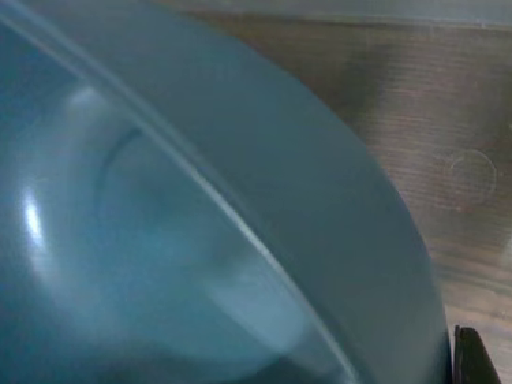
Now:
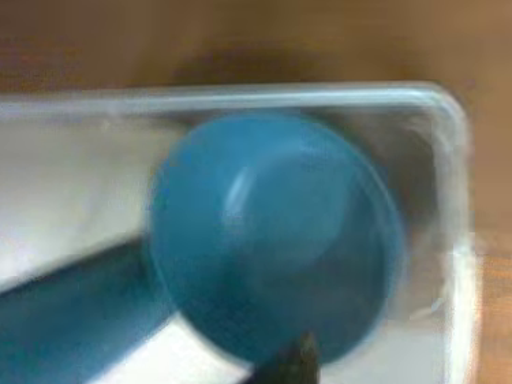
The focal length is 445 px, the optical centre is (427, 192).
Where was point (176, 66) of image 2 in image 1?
out of view
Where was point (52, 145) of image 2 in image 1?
out of view
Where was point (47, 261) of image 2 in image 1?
out of view
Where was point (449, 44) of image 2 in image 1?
out of view
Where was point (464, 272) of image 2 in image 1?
out of view
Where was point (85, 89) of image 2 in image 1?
out of view
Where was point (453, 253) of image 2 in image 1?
out of view
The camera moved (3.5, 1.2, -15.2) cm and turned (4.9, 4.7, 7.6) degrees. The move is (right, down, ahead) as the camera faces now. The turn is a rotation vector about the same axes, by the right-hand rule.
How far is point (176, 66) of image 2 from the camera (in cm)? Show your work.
Same point in image 1: out of view, so can't triangulate
Depth by eye: about 33.9 cm
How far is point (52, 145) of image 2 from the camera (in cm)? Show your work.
Same point in image 1: out of view, so can't triangulate
Depth by eye: about 37.7 cm
